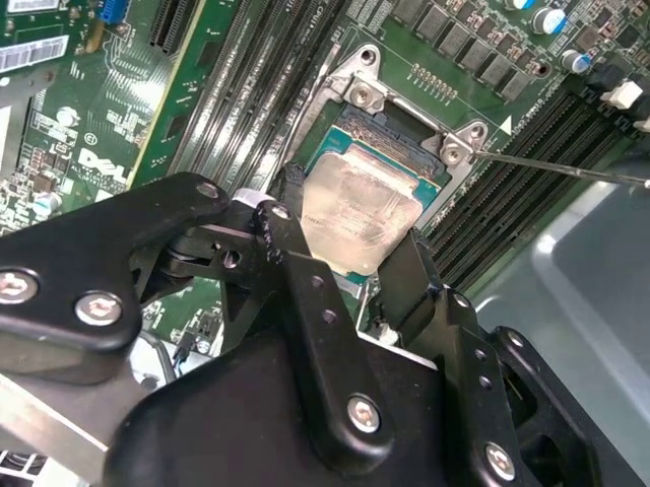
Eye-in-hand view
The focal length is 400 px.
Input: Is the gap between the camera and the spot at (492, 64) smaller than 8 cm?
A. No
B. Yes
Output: A
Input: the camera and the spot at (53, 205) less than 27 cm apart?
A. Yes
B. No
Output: A
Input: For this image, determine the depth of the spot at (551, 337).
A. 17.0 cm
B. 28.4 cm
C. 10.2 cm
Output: A
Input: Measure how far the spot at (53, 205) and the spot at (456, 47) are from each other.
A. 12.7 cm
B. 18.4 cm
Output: B
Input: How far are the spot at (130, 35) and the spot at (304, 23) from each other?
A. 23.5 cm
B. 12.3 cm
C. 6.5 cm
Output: C
